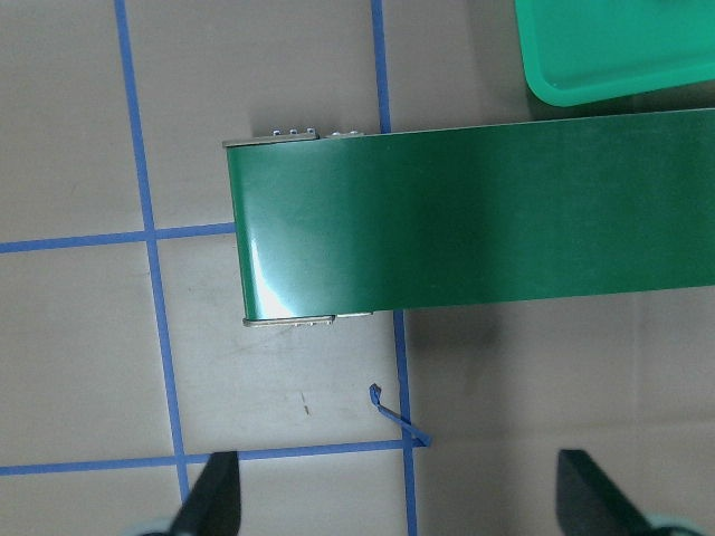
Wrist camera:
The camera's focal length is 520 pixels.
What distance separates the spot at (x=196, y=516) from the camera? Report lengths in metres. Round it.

It's about 0.11 metres away.

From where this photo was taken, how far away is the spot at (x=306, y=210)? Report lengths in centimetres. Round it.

I'd say 44 centimetres.

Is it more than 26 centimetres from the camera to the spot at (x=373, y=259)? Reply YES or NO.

YES.

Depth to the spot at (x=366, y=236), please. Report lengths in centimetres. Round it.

I'd estimate 44 centimetres.

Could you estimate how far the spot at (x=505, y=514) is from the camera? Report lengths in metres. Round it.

It's about 0.55 metres away.

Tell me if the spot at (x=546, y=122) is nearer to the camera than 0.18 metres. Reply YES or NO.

NO.

